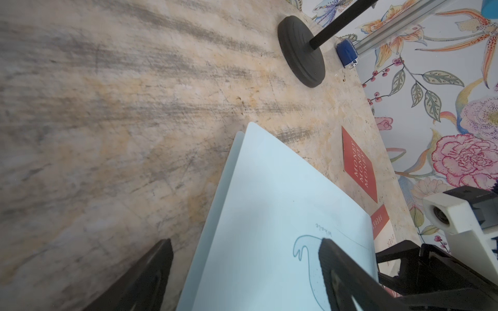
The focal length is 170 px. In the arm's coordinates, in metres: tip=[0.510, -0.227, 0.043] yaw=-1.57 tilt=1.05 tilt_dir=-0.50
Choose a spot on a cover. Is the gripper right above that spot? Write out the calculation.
Cover: at (269, 201)
Going straight down, the gripper lands at: (226, 247)
Error right in the image ≈ 0.039 m
Error up in the image ≈ 0.029 m
Image right, in the arm's axes = (cos(yaw), sin(yaw)) = (cos(-1.57), sin(-1.57)) = (0.001, -1.000)
Image up, in the arm's axes = (-sin(yaw), cos(yaw)) = (1.000, 0.001)
Move = error right × image right + error up × image up = 0.039 × (0.001, -1.000) + 0.029 × (1.000, 0.001) = (0.029, -0.039) m
Goal = tip + move = (0.510, -0.227) + (0.029, -0.039) = (0.539, -0.266) m
Distance to move = √(0.029² + (-0.039)²) = 0.049 m
Lined up (within 0.02 m)? 0.049 ≥ 0.02, so no
